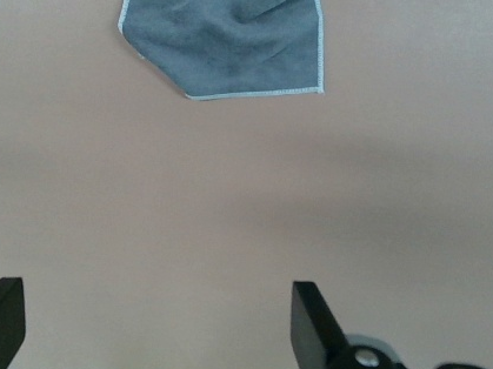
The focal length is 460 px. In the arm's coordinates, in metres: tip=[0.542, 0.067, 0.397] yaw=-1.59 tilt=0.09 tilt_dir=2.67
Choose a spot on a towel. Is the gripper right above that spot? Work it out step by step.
Towel: at (221, 11)
Spot straight below the gripper: (193, 107)
Gap right in the picture ≈ 0.035 m
Gap up in the picture ≈ 0.114 m
Picture right, in the arm's axes = (cos(yaw), sin(yaw)) = (cos(-1.59), sin(-1.59)) = (-0.019, -1.000)
Picture up, in the arm's axes = (-sin(yaw), cos(yaw)) = (1.000, -0.019)
Move = gap right × picture right + gap up × picture up = 0.035 × (-0.019, -1.000) + 0.114 × (1.000, -0.019) = (0.113, -0.037) m
Goal = tip + move = (0.542, 0.067) + (0.113, -0.037) = (0.655, 0.030) m
Distance to move = √(0.113² + (-0.037)²) = 0.119 m
Lined up (within 0.02 m)? 0.119 ≥ 0.02, so no
